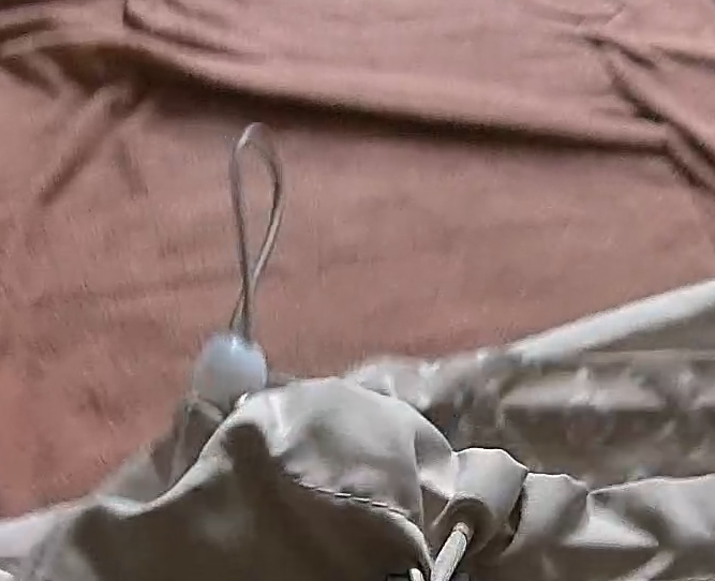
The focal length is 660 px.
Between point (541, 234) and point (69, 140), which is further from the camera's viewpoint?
point (69, 140)

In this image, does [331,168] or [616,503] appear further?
[331,168]

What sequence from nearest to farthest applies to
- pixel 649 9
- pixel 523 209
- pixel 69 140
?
pixel 523 209 → pixel 69 140 → pixel 649 9

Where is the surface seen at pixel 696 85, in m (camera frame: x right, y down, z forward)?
(0.136, -0.092, 0.240)

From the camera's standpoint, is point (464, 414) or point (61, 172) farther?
point (61, 172)

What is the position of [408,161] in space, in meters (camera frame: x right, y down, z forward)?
(0.016, -0.042, 0.208)

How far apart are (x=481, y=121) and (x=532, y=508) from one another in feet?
0.472

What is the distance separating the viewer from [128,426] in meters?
0.153

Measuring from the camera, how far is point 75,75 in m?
0.268

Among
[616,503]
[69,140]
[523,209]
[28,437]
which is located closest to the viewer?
[616,503]

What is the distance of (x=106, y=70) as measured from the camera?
26.2 cm

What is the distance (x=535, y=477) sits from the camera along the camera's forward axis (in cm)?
12.2

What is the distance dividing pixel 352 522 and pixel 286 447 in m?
0.018

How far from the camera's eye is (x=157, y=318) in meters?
0.176

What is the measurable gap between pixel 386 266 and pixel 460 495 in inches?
3.14

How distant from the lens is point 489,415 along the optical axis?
0.143m

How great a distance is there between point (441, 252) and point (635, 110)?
111 mm

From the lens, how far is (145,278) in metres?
0.187

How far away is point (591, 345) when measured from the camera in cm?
15.3

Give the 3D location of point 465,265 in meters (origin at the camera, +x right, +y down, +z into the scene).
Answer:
(0.029, -0.007, 0.178)

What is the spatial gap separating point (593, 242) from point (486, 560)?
0.103 meters

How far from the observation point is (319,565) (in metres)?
0.112

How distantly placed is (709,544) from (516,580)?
0.143ft
